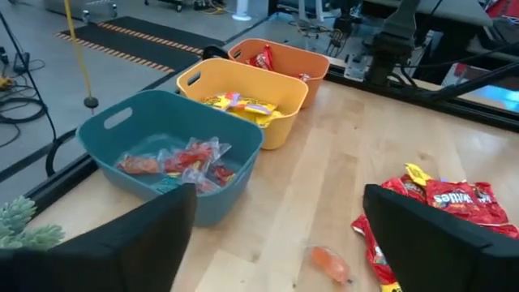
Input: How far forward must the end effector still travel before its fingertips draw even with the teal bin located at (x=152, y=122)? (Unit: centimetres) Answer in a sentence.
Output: Depth-wise, along the approach, the teal bin located at (x=152, y=122) lies in front of the fingers by 29.8cm.
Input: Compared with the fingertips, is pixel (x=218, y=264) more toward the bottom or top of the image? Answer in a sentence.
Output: Pixel (x=218, y=264) is closer to the bottom edge than the fingertips.
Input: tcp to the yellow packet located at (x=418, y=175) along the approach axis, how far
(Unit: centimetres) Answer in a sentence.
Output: The axial distance from the jaws to the yellow packet located at (x=418, y=175) is 25.9cm.
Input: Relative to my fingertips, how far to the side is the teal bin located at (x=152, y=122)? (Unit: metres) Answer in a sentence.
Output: For the fingers to line up with the teal bin located at (x=152, y=122), the hand should shift 0.181m to the left.
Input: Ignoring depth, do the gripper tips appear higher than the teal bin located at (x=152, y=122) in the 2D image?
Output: No.
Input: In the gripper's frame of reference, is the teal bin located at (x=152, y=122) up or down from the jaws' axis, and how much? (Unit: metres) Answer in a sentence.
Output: The TCP, moving up or down in the tool frame to center on the teal bin located at (x=152, y=122), needs to go 0.046m down.
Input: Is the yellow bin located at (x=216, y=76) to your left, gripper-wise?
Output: yes
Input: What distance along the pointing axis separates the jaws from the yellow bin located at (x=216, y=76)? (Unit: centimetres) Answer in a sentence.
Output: Ignoring sideways offset, the yellow bin located at (x=216, y=76) is ahead of the fingertips along the gripper's pointing direction by 43.2cm.
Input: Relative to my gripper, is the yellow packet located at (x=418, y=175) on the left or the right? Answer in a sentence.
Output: From the hand's current position, the yellow packet located at (x=418, y=175) is to the right.
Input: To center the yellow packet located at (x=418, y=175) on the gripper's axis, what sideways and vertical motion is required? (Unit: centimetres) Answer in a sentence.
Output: To line the gripper up with the yellow packet located at (x=418, y=175) in its own frame, it should move 22.5cm to the right and 11.7cm down.
